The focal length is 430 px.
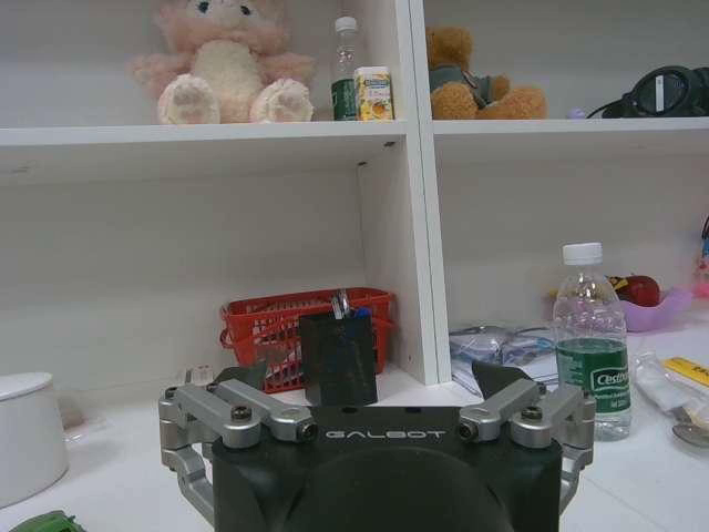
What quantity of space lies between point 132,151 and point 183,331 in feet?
1.058

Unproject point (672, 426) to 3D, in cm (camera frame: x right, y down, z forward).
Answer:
(30.3, 14.7, 40.2)

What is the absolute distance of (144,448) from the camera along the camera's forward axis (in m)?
0.458

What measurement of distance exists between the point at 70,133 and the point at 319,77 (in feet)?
1.398

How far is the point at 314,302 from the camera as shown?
0.760 m

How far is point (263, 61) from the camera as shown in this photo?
0.635 metres

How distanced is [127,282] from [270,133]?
1.214 feet

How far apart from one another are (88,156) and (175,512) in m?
0.408

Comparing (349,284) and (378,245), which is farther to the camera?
(349,284)

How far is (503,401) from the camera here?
13.8cm

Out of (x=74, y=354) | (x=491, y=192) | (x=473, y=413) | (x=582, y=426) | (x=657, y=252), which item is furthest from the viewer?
(x=657, y=252)

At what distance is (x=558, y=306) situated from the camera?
0.408 m

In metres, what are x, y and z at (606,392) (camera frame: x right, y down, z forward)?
(0.226, 0.109, 0.378)

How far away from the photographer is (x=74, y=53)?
66.2 cm

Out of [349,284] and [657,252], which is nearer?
[349,284]

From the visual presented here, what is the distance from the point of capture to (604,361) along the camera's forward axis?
0.377 metres

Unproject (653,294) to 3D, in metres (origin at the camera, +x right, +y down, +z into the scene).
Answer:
(0.559, 0.046, 0.789)

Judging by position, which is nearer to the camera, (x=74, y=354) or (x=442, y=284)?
(x=442, y=284)

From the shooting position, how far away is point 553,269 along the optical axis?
2.941ft

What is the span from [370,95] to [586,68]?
603mm

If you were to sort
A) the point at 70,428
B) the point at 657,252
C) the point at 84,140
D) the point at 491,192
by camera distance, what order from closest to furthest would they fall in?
1. the point at 84,140
2. the point at 70,428
3. the point at 491,192
4. the point at 657,252

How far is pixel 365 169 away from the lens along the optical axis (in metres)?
0.736

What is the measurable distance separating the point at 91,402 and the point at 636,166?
112.5 cm
